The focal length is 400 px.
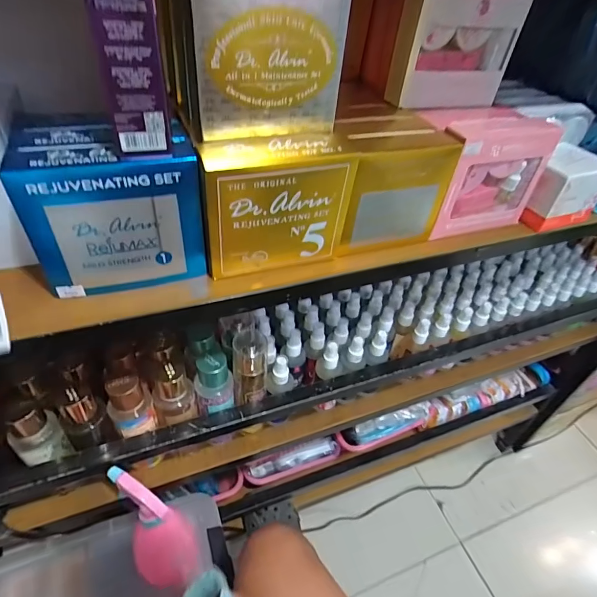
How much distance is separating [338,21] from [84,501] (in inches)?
25.36

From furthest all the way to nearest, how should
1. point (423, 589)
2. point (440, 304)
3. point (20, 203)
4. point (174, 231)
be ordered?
point (423, 589), point (440, 304), point (174, 231), point (20, 203)

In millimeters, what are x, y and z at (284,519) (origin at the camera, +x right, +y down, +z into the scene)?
(-28, 454, 819)

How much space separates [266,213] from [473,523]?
114.2cm

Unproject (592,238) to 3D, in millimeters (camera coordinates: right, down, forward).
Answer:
(636, -129, 860)

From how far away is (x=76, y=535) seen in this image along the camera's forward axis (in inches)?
23.72

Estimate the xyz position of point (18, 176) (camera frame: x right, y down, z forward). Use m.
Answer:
(-0.196, -0.085, 0.277)

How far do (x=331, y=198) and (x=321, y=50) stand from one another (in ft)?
0.383

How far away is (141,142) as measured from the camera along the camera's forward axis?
29.5 centimetres

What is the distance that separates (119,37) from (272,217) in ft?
0.543

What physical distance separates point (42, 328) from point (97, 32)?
0.227 m

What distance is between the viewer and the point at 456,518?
3.617ft

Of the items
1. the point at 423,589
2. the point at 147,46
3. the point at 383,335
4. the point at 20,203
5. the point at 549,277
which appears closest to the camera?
the point at 147,46

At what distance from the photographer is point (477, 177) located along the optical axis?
43.5cm

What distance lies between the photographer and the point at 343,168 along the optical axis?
1.137 feet

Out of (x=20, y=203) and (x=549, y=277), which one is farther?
(x=549, y=277)

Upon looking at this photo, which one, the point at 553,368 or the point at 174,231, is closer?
the point at 174,231

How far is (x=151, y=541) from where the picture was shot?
1.754 feet

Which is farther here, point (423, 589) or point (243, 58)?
point (423, 589)

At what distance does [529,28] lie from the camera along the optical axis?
629 mm

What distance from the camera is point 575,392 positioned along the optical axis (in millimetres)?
1096

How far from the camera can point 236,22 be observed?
27.8 centimetres

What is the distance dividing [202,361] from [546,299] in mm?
634
